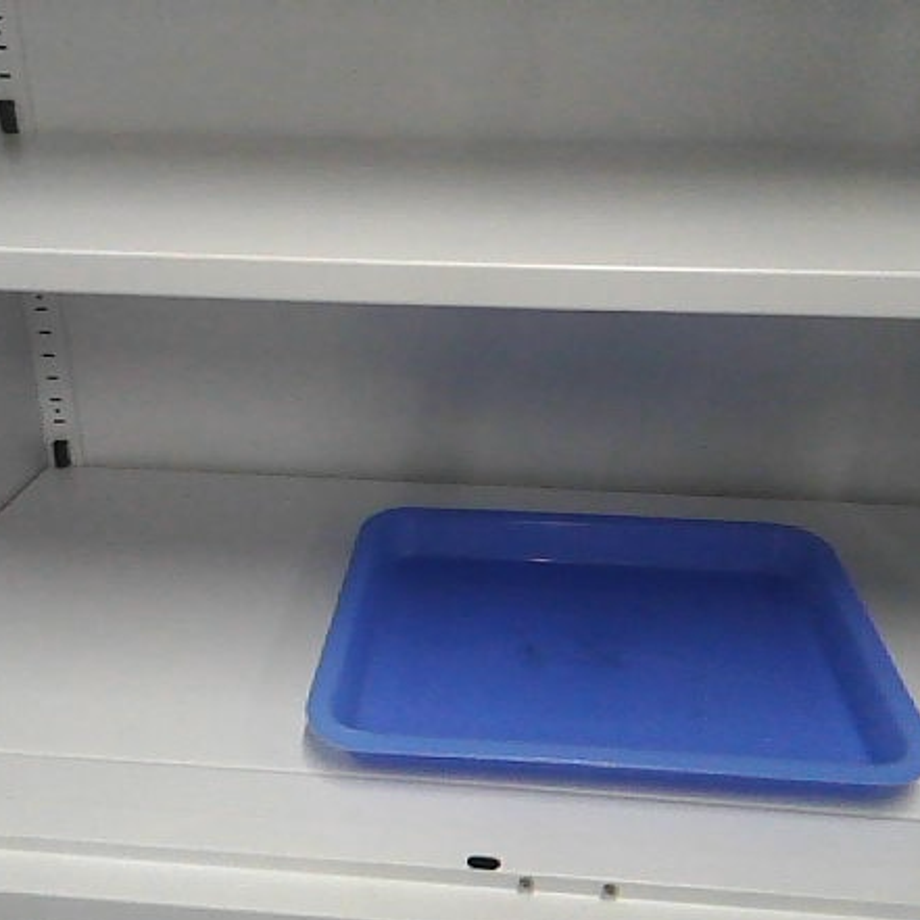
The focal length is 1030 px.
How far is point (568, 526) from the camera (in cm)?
75.0
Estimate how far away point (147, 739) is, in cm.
58.2
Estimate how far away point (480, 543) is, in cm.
75.8
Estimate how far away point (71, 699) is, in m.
0.617
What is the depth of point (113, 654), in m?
0.656
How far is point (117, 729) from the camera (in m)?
0.592
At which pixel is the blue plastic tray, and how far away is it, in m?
(649, 643), 0.661 m
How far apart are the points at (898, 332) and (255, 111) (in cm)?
52.5
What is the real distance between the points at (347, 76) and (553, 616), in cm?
42.5
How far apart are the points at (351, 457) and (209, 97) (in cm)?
30.9
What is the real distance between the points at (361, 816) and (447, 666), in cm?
13.7
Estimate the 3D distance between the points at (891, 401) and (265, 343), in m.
0.513
